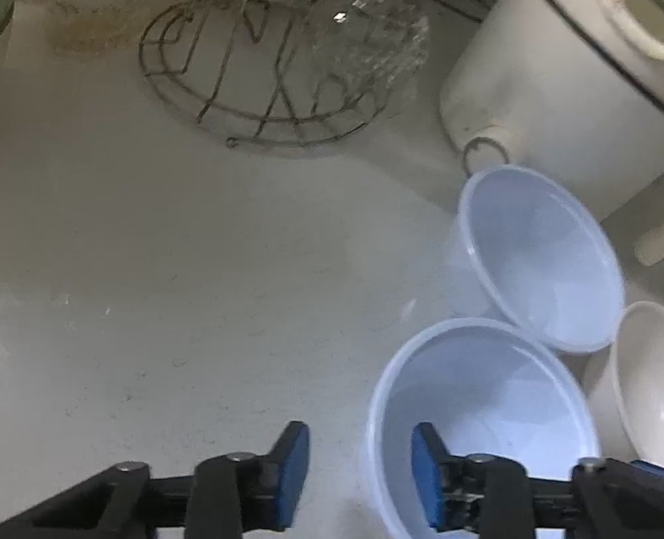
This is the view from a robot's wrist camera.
The 3D distance between the white electric pot at (x=584, y=45) and the point at (x=240, y=51) comes to nine inches.
The segment joining the point at (x=92, y=275) and the point at (x=315, y=186) has a length of five inches.
The white electric pot at (x=584, y=45) has a depth from the camera of nine inches.
The camera depth at the point at (x=240, y=51) is thirteen inches.
